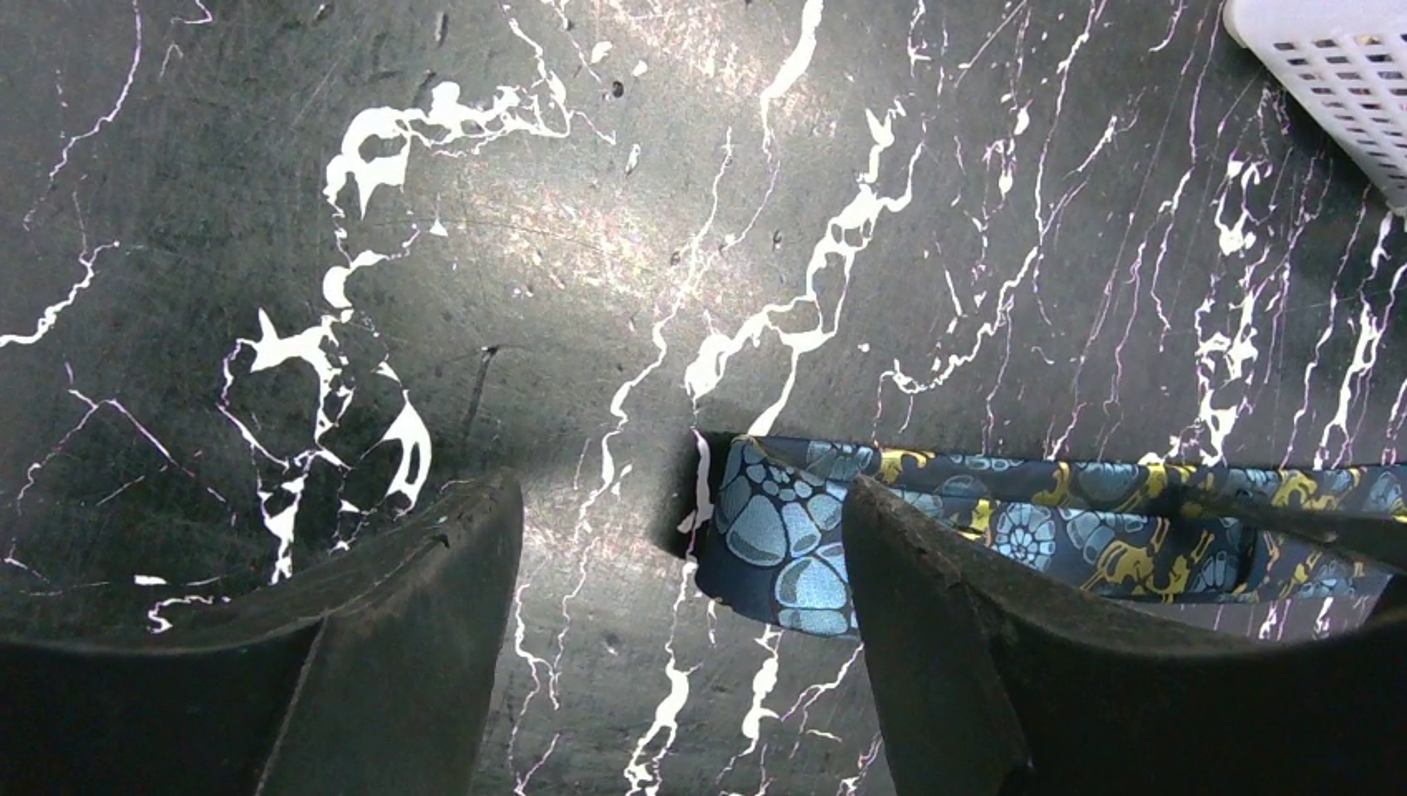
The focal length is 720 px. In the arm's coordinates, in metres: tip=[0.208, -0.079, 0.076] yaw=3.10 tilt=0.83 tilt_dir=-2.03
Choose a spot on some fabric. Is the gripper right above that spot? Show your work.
Fabric: at (1092, 521)
Where the gripper would land: (592, 438)
Offset right in the picture ~ 0.195 m
Offset up in the picture ~ -0.044 m
Picture right, in the arm's axes = (cos(yaw), sin(yaw)) = (cos(3.10), sin(3.10)) = (-0.999, 0.042)
Picture up, in the arm's axes = (-sin(yaw), cos(yaw)) = (-0.042, -0.999)
Move = offset right * picture right + offset up * picture up = 0.195 * (-0.999, 0.042) + (-0.044) * (-0.042, -0.999) = (-0.193, 0.052) m
New position = tip + move = (0.208, -0.079) + (-0.193, 0.052) = (0.015, -0.027) m
Length of the move = sqrt((-0.193)**2 + 0.052**2) = 0.200 m
Lined up (within 0.02 m)? 0.200 >= 0.02, so no
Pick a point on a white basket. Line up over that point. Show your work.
White basket: at (1331, 42)
Where the gripper would land: (592, 438)
Offset right in the picture ~ 0.265 m
Offset up in the picture ~ 0.134 m
Picture right, in the arm's axes = (cos(yaw), sin(yaw)) = (cos(3.10), sin(3.10)) = (-0.999, 0.042)
Picture up, in the arm's axes = (-sin(yaw), cos(yaw)) = (-0.042, -0.999)
Move = offset right * picture right + offset up * picture up = 0.265 * (-0.999, 0.042) + 0.134 * (-0.042, -0.999) = (-0.270, -0.123) m
New position = tip + move = (0.208, -0.079) + (-0.270, -0.123) = (-0.062, -0.202) m
Length of the move = sqrt((-0.270)**2 + (-0.123)**2) = 0.297 m
Lined up to begin with (within 0.02 m)? 0.297 >= 0.02, so no
